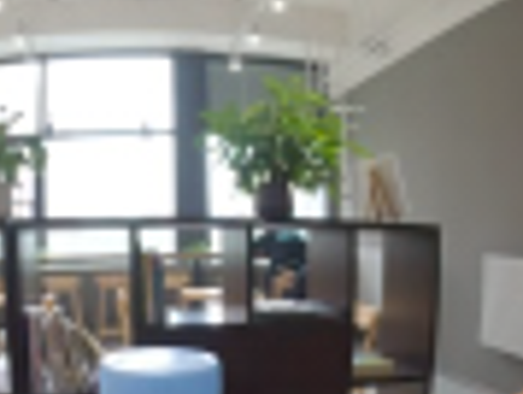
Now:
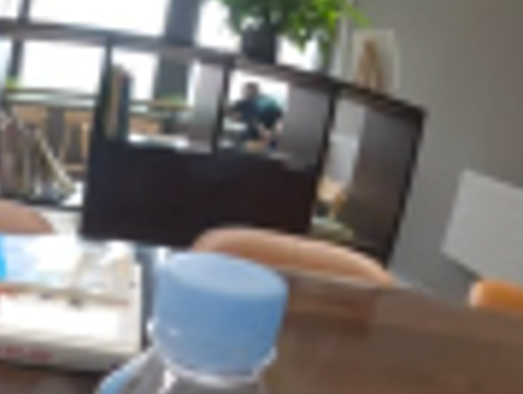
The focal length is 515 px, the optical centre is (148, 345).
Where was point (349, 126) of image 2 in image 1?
[368, 238]
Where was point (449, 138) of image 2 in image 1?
[464, 226]
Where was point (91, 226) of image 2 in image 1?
out of view
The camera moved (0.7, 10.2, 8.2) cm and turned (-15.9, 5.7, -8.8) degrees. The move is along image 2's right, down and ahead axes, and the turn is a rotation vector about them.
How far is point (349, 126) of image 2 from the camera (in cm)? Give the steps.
Same point in image 1: (368, 238)
Lens distortion: too large to triangulate
Depth by eye ≈ 460.7 cm
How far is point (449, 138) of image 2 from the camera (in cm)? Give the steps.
Same point in image 1: (464, 226)
Lens distortion: too large to triangulate
Depth by eye ≈ 326.3 cm
